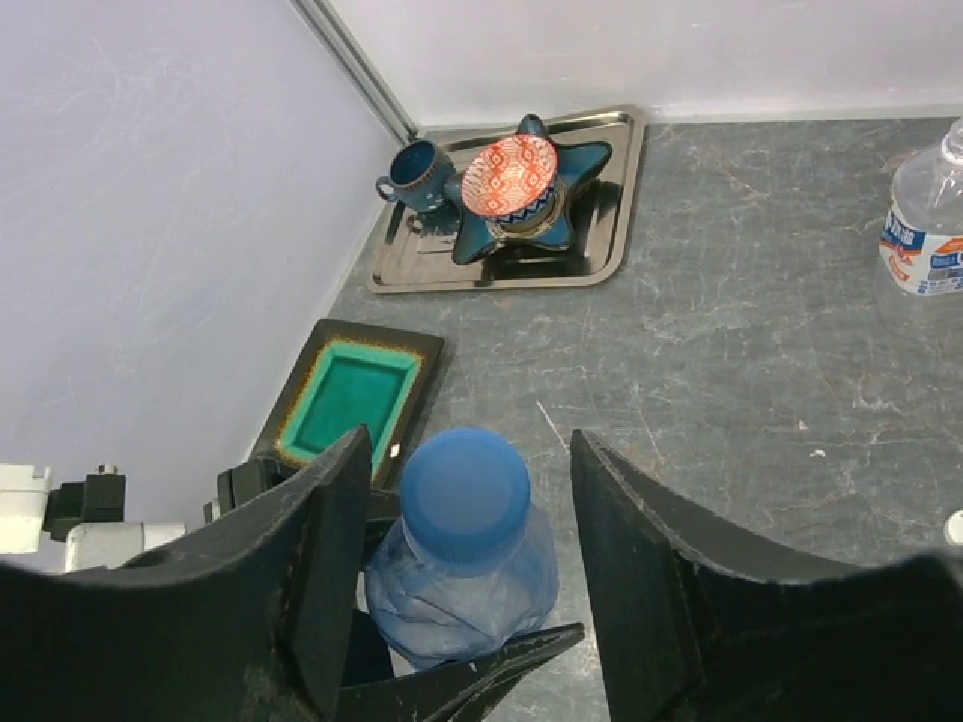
Input: If I drag the bottle at [918, 285] straight toward the blue cap at [467, 495], which way does it move in the image, left or right?
Output: left
Input: In this photo, which edge of the bottle at [918, 285] faces toward the blue cap at [467, 495]: right or left?
Output: left
Input: If fog creeps into the image from the top edge, which of the bottle at [918, 285] or the blue cap at [467, 495] is swallowed first?
Output: the bottle
